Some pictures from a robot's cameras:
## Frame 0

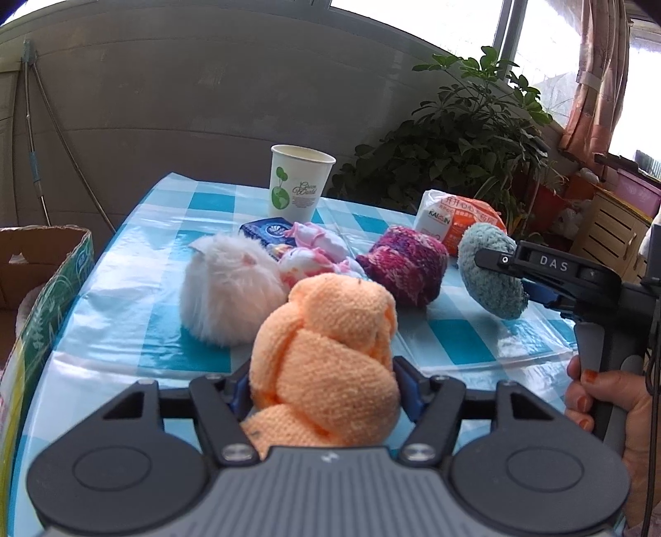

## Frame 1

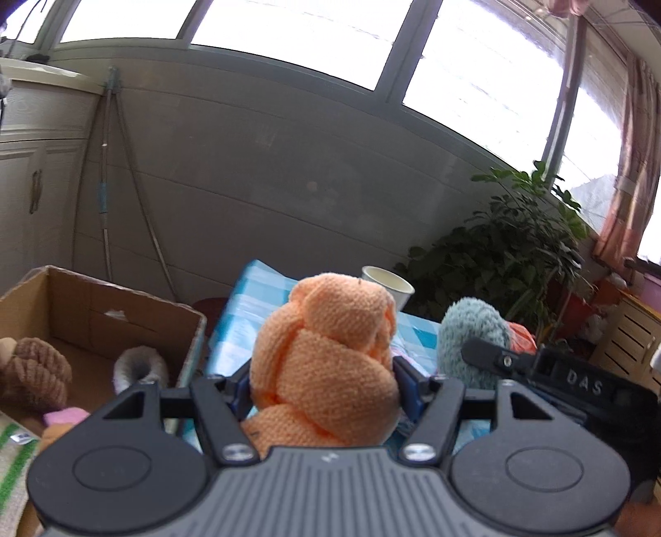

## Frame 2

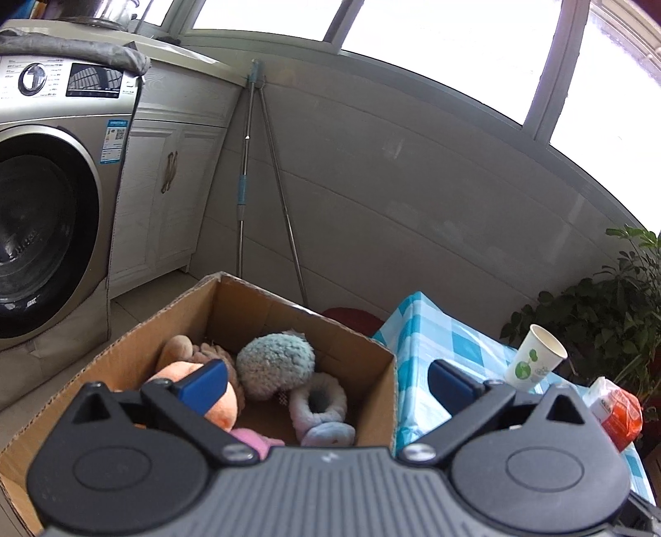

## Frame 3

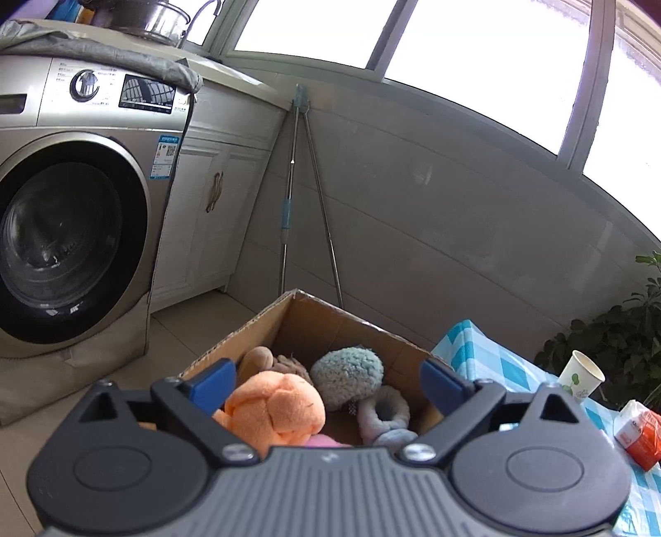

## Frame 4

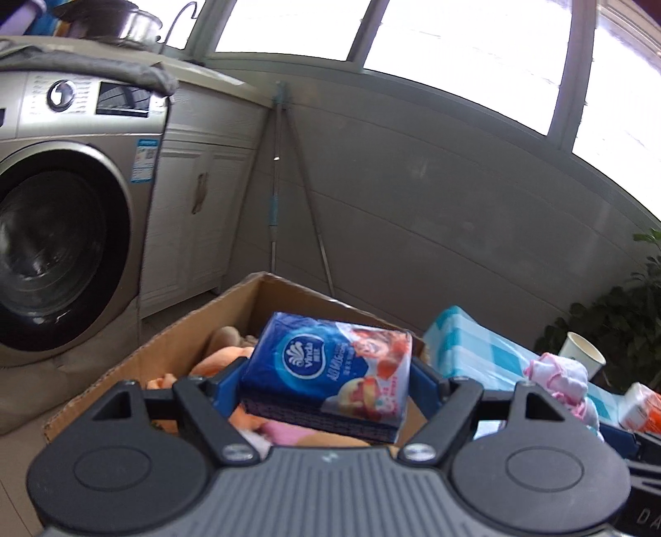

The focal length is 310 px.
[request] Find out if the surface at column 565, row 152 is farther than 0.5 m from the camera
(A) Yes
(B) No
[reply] A
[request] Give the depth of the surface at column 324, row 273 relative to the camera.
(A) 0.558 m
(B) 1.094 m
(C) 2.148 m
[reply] B
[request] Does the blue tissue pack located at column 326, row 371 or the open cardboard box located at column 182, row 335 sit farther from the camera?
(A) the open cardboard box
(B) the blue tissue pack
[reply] A
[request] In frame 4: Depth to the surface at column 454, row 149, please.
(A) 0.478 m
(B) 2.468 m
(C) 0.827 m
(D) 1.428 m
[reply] C
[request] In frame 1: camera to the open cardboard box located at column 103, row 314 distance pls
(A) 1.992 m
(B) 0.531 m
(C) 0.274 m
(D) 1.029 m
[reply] C
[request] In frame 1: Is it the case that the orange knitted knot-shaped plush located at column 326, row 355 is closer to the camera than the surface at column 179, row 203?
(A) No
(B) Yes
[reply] B
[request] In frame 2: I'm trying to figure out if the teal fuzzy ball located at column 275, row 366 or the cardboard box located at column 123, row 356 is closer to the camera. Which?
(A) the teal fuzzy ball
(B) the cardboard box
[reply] B
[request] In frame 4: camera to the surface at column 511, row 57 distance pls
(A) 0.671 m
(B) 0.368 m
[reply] A
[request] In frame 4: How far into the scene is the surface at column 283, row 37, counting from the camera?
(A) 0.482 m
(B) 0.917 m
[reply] B
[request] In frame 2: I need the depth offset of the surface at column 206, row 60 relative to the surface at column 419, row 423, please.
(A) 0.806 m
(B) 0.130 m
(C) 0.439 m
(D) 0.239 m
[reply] C
